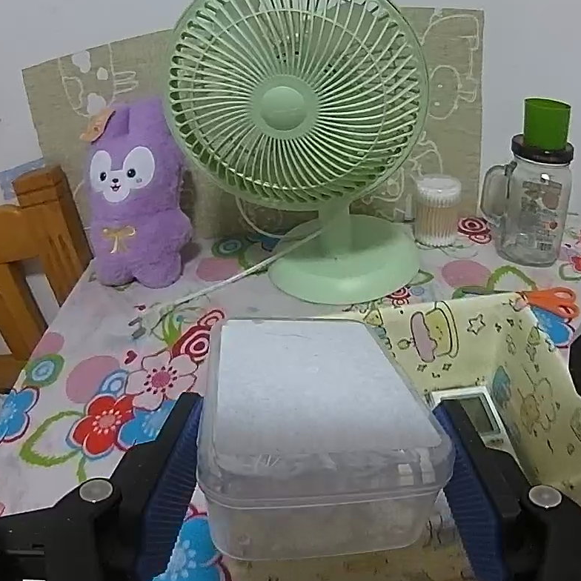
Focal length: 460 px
1. When swapping the green fan and the purple plush, which object travels toward the right of the frame: the green fan or the purple plush?
the purple plush
2. Which way should the camera turn, left or right, for the purple plush to still be visible after whatever is at the centre of the current view has left the frame?
left
3. Explaining to a person looking back at the camera: is the green fan on their right or left relative to the cotton-swab jar?
right
4. Sweeping a ruler's edge top-to-bottom across the picture, which object does it meet first, the green fan or the cotton-swab jar?
the green fan
